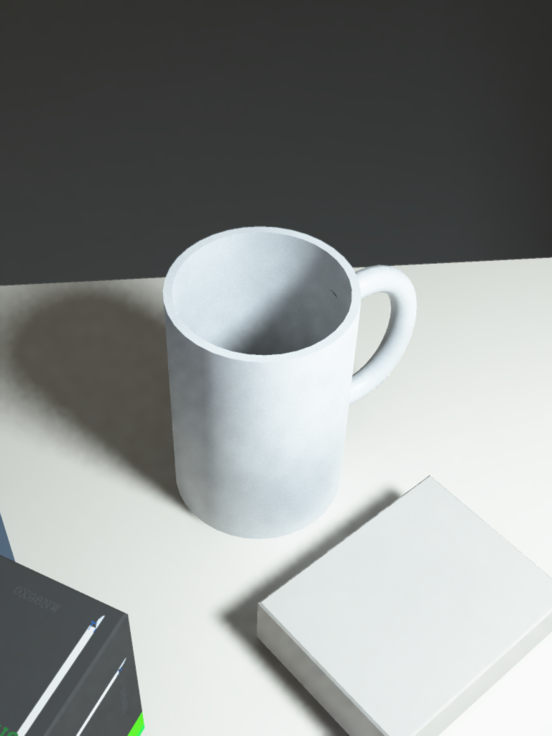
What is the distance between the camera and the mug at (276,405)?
approx. 34.7 cm
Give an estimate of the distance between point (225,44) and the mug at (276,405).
approx. 163.5 cm
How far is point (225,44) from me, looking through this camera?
approx. 187.3 cm
